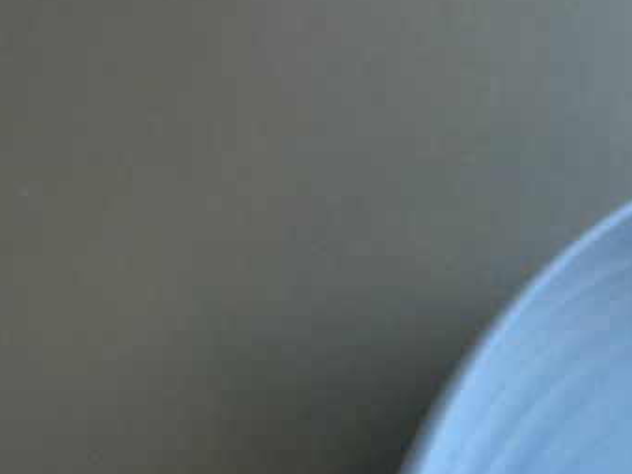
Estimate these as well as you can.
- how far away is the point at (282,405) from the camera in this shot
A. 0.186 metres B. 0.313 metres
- A. 0.186 metres
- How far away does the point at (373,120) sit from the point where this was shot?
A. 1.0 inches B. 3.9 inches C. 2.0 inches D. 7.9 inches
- D. 7.9 inches
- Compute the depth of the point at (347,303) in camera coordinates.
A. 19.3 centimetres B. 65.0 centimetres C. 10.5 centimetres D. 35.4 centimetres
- A. 19.3 centimetres
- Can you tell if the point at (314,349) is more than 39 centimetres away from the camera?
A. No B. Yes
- A. No
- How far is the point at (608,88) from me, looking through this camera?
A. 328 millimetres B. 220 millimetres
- B. 220 millimetres
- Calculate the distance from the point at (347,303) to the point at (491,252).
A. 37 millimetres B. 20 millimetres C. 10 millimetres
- A. 37 millimetres
